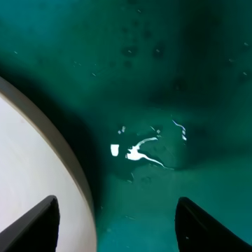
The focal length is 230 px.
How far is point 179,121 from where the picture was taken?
3.85 inches

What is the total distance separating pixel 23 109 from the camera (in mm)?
99

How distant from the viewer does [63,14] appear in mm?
86

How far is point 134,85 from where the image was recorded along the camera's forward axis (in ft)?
0.308

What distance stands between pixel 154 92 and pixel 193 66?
1.8 centimetres

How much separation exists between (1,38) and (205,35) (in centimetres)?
8.4

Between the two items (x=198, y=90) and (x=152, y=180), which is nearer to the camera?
(x=198, y=90)

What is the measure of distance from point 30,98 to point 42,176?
40mm

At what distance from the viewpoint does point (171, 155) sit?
0.106 m

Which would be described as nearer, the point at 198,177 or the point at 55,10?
the point at 55,10

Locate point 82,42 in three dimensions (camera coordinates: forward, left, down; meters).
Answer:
(0.090, 0.017, -0.033)

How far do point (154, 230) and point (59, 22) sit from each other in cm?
11.8

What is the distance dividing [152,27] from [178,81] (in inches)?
0.90

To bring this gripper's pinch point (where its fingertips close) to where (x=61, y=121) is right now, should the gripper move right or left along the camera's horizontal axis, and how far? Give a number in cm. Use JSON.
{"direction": "left", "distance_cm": 2.7}

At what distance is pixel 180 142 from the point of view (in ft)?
0.335

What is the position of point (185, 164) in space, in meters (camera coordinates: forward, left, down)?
(0.107, -0.028, 0.018)

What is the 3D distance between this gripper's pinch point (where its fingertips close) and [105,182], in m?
0.028

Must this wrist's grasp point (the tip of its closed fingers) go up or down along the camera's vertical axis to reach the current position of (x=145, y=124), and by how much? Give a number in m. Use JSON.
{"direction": "up", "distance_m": 0.035}

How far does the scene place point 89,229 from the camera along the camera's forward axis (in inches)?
4.71

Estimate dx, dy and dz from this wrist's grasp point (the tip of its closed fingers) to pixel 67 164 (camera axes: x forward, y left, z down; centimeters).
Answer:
(1.0, 2.3, -1.7)

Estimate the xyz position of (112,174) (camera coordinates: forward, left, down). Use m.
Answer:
(0.118, 0.007, 0.025)

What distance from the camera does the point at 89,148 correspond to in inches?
4.44

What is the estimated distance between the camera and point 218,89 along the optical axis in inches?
3.50

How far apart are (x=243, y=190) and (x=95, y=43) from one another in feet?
0.307
